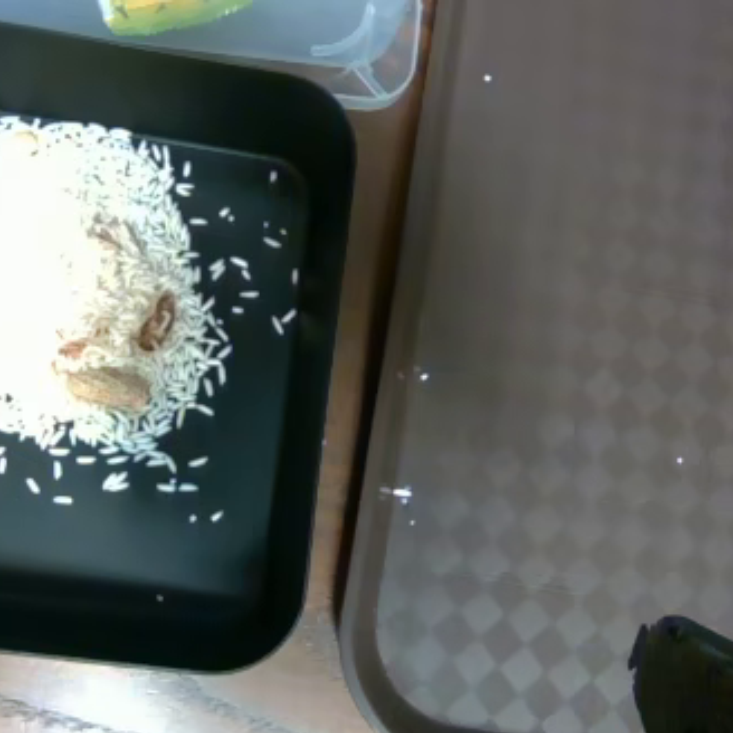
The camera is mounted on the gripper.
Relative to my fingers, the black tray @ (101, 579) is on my left.
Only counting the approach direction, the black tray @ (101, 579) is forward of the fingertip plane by 12.1 cm.
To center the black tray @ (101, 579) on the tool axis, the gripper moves 6.4 cm left and 8.8 cm down.
